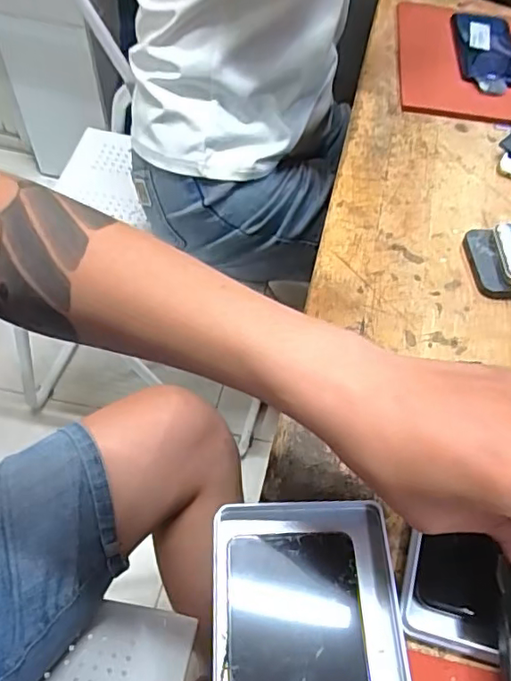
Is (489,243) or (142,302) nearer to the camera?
(142,302)

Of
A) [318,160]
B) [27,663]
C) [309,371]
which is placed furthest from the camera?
[318,160]

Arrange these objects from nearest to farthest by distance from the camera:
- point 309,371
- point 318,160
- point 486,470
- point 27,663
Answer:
1. point 486,470
2. point 309,371
3. point 27,663
4. point 318,160

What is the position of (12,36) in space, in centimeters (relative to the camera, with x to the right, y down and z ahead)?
(-51.7, -64.2, 136.6)

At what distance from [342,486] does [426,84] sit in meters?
0.48

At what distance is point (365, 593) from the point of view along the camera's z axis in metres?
0.29

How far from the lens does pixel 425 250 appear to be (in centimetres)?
48.6

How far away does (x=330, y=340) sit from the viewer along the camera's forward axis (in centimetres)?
26.9

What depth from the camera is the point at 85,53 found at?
1351 millimetres

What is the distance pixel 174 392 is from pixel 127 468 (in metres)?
0.09

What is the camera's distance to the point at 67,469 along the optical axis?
532mm

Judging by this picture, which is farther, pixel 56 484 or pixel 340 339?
pixel 56 484

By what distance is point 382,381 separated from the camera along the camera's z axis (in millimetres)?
248

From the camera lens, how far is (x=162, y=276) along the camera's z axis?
0.29m

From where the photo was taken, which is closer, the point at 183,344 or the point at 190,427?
the point at 183,344

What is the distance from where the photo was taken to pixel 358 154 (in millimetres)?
565

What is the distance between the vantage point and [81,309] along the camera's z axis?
298mm

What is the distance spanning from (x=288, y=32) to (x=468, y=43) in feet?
0.67

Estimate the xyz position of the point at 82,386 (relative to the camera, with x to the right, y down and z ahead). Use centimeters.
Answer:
(-36.0, 10.3, 120.0)

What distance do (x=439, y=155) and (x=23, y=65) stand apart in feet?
3.93

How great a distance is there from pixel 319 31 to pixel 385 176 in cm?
24.8

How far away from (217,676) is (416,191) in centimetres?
44.0

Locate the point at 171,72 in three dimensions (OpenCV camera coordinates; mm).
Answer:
(-93, -300, 704)
